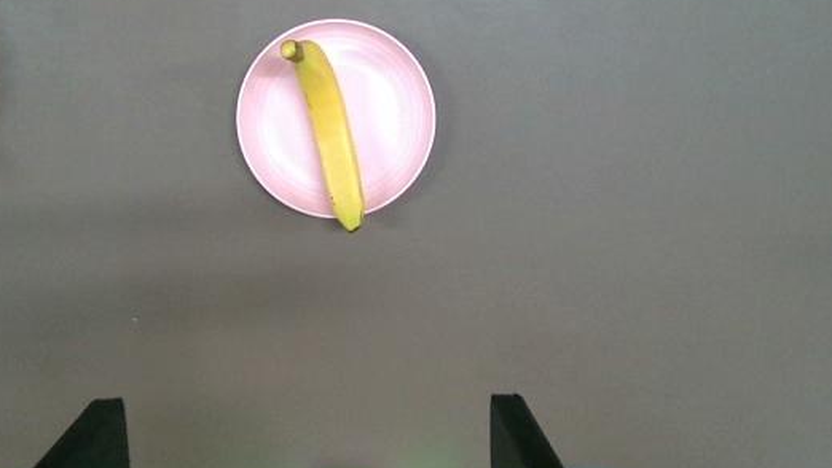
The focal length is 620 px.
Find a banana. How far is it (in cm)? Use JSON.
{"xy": [327, 132], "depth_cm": 58.8}
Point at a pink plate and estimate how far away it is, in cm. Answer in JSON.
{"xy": [392, 117], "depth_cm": 62.0}
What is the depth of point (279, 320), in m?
0.671
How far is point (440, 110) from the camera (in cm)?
62.6
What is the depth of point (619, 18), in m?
0.605
